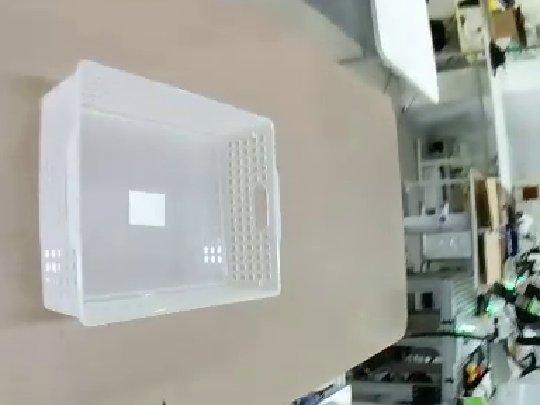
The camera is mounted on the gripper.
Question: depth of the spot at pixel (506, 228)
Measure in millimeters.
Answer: Approx. 2648 millimeters.

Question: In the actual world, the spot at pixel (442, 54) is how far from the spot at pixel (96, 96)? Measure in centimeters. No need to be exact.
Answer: Approx. 408 centimeters.

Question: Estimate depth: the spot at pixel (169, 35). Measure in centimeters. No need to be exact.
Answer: Approx. 58 centimeters.

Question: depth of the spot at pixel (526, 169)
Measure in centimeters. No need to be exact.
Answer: Approx. 422 centimeters.

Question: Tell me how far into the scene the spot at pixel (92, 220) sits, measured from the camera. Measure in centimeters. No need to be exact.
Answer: Approx. 47 centimeters.

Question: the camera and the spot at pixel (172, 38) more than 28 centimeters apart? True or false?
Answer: True.

